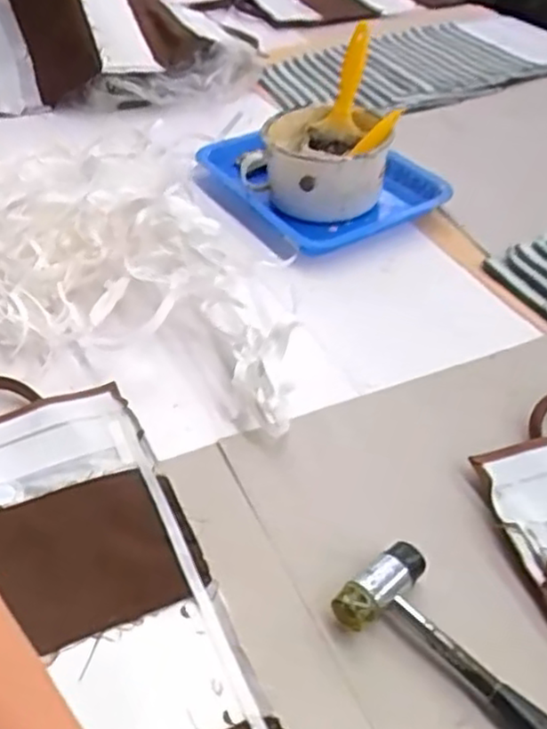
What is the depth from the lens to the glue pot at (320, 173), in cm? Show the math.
Edges: (261, 158), (386, 158)
True size across the line of sight ~ 15.1 cm
Apparent size = 386 - 261 = 125 px
Focal length ~ 710 px
Distance = focal length * true size / apparent size = 710 * 15.1 / 125 = 85.8 cm
